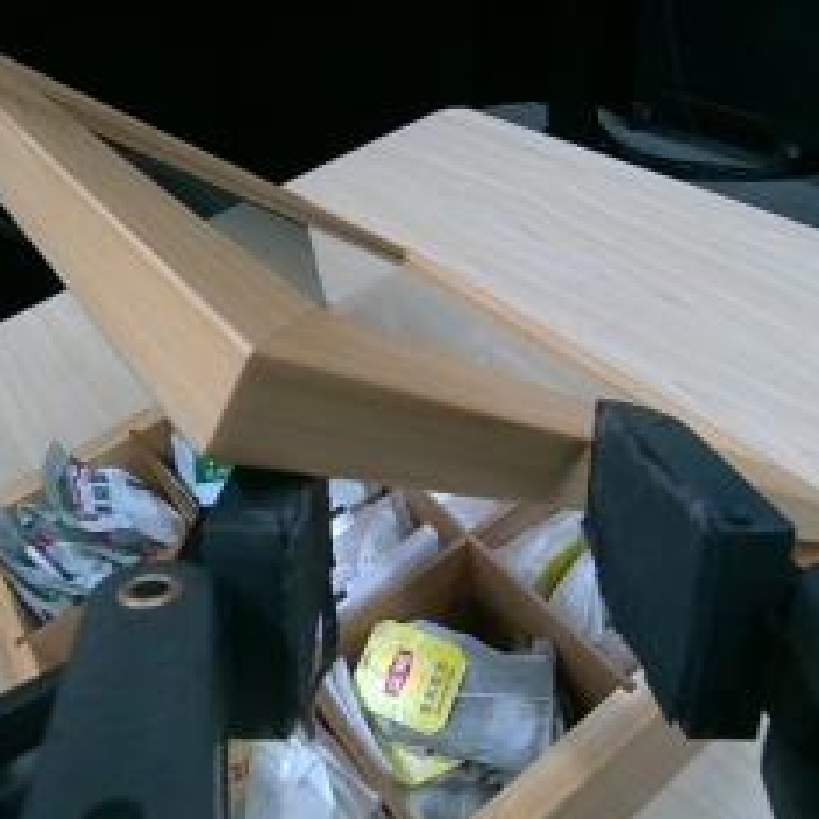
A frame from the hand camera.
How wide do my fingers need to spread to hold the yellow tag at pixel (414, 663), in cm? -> I'd estimate 3.0 cm.
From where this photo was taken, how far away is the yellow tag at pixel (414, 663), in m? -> Around 0.238 m.
